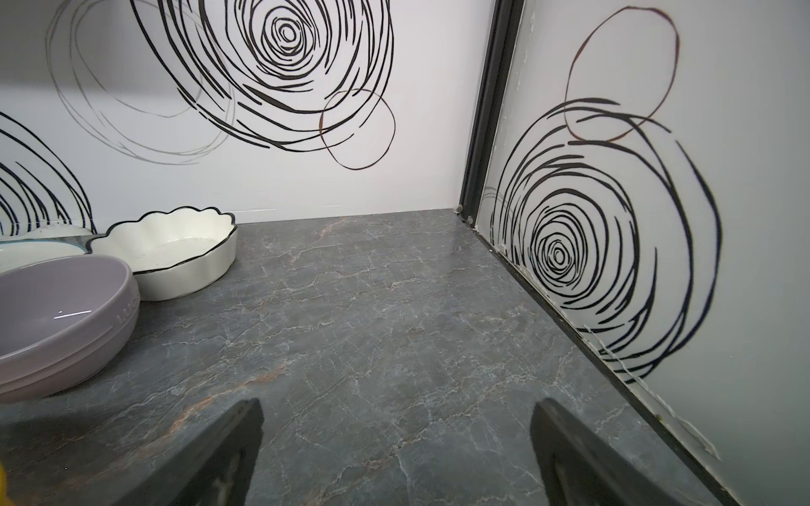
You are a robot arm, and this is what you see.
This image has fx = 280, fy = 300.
The off-center distance of the white scalloped bowl seen at (174,249) from the gripper centerline is 28 cm to the left.
Moving straight along its axis, the tool tip reaches the level of the white scalloped bowl seen at (174,249) after 26 cm.
